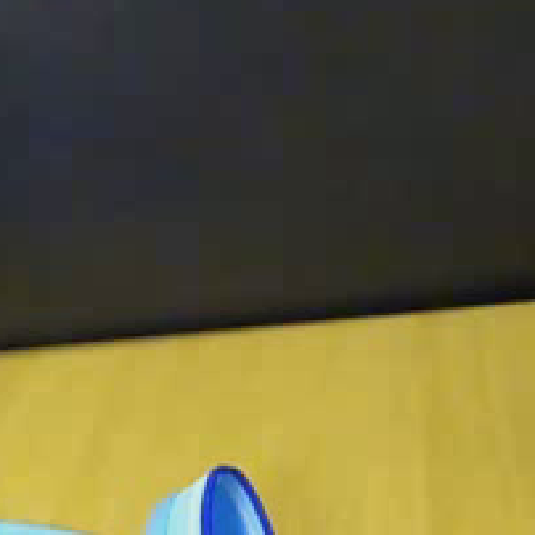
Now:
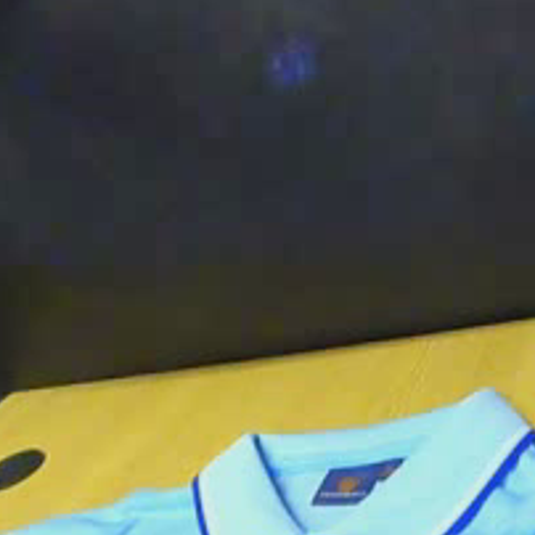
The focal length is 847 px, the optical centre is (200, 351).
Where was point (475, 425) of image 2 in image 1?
out of view
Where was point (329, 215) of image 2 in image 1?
out of view
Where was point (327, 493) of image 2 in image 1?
out of view
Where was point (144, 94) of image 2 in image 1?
out of view
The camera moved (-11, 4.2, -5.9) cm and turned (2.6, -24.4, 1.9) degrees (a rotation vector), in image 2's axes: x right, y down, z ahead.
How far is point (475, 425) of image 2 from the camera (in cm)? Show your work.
Match in image 1: out of view, so can't triangulate
Estimated depth ≈ 40.0 cm
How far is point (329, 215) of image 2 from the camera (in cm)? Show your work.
Match in image 1: out of view, so can't triangulate
Estimated depth ≈ 50.9 cm
